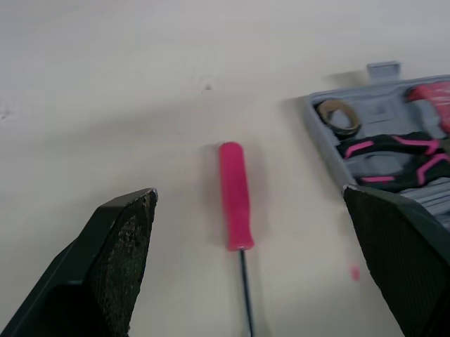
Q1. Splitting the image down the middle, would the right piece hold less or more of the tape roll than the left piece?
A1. More

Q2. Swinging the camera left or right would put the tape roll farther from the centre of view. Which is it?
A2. Left

